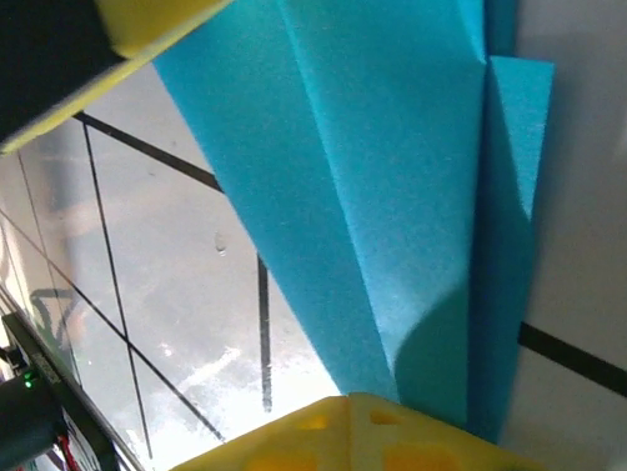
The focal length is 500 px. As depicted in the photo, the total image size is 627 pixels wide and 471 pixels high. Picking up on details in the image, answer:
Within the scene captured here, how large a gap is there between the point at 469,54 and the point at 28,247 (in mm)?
322

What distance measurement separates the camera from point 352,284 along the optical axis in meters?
0.094

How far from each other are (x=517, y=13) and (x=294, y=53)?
0.129ft

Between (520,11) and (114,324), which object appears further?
(114,324)

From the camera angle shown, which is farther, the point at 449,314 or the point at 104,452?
the point at 104,452

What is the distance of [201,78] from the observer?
0.108m

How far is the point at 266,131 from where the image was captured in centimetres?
9.9

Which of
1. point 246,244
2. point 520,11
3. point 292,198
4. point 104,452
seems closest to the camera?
point 520,11

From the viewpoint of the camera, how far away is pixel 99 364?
0.903ft

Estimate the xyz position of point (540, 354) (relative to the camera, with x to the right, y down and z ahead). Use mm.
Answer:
(34, 18, 72)

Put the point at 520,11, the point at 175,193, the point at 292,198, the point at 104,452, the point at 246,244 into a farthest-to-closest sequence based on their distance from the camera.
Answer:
the point at 104,452
the point at 175,193
the point at 246,244
the point at 292,198
the point at 520,11

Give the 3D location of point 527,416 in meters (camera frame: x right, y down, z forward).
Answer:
(0.034, 0.029, 0.077)

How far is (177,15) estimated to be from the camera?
6.1cm

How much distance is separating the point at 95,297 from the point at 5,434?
7.34 inches

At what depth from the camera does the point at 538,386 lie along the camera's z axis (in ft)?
0.243

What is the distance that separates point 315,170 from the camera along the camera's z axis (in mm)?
93

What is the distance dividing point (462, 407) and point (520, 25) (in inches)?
2.31

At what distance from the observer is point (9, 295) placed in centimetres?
43.9

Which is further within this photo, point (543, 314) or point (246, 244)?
point (246, 244)

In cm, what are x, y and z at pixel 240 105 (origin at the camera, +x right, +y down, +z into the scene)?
(-1.5, -2.7, 10.2)

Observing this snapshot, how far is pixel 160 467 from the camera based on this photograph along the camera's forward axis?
0.253 metres

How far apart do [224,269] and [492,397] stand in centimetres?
8.0
